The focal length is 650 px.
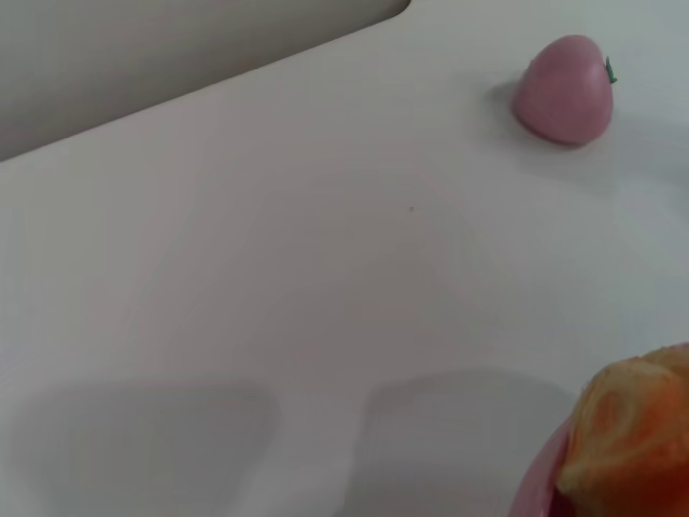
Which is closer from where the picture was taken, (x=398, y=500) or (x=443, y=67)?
(x=398, y=500)

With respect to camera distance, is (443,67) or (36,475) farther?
(443,67)

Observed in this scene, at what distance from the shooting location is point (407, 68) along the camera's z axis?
440 mm

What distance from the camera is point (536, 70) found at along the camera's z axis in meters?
0.41

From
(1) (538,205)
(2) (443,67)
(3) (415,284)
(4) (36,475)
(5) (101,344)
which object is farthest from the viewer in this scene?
(2) (443,67)

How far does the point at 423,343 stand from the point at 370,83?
0.616 ft

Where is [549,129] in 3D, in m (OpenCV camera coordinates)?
(0.133, -0.082, 0.412)

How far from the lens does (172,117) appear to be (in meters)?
0.38

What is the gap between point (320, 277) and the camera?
33.5 centimetres

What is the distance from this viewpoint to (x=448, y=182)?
38.8 cm

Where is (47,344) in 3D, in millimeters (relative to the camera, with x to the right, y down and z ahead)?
(-127, 37, 292)

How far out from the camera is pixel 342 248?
348 millimetres

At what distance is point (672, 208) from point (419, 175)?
16.0 centimetres

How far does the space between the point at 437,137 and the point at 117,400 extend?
242mm

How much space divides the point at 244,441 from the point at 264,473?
0.02 m

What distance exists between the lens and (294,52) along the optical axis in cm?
46.0

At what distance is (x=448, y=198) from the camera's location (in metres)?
0.38

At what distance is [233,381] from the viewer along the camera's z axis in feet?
0.97

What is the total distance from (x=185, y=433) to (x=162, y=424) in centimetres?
1.1

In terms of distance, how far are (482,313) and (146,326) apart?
0.547 feet

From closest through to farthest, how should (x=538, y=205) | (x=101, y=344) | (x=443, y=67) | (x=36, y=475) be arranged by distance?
(x=36, y=475) < (x=101, y=344) < (x=538, y=205) < (x=443, y=67)

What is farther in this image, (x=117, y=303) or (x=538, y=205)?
(x=538, y=205)

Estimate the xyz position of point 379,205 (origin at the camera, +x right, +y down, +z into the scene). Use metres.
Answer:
(0.024, -0.032, 0.369)
